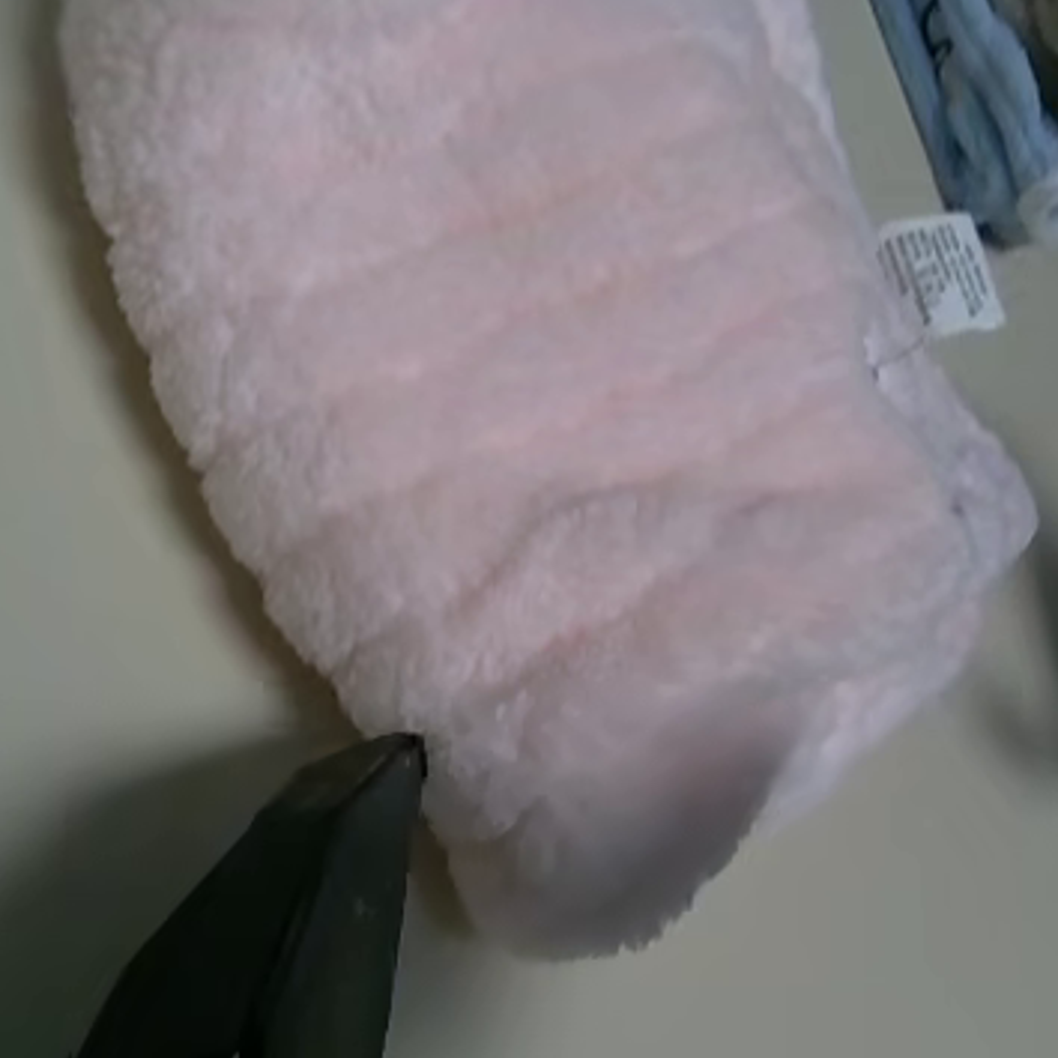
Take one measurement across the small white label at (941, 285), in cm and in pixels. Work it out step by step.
Real size ~ 2.4 cm
Edges: (921, 220), (956, 332)
Apparent size = sqrt((956 - 921)**2 + (332 - 220)**2) = 117 px
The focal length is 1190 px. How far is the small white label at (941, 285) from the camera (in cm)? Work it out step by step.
Distance = focal length * real size / apparent size = 1190 * 2.4 / 117 = 24.4 cm
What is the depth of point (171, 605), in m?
0.123
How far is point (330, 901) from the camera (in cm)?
9.3
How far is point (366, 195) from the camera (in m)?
0.134
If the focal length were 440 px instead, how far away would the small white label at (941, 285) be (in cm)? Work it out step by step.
Distance = focal length * real size / apparent size = 440 * 2.4 / 117 = 9.0 cm
